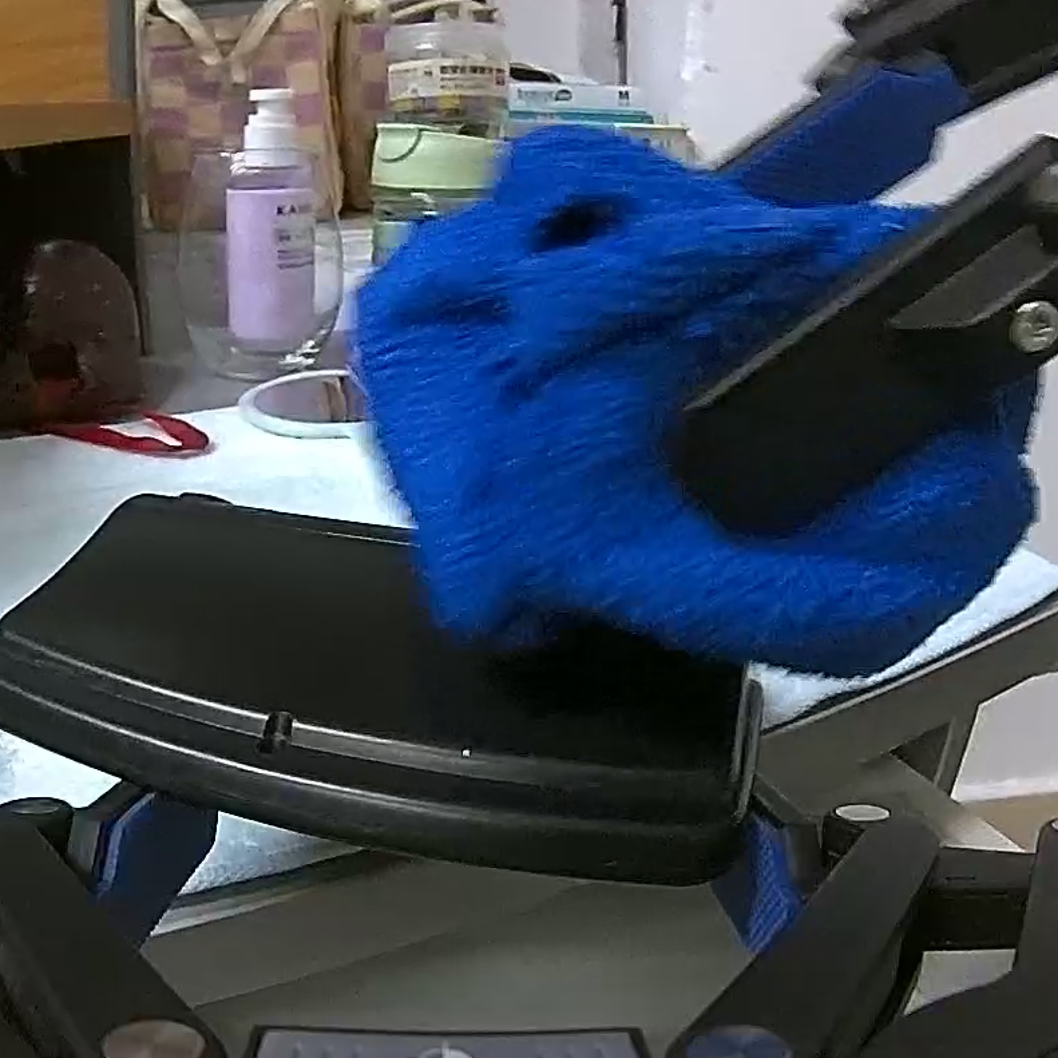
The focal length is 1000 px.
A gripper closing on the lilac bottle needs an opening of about 48 millimetres.
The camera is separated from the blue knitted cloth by 117 millimetres.
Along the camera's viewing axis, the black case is 130 millimetres out.
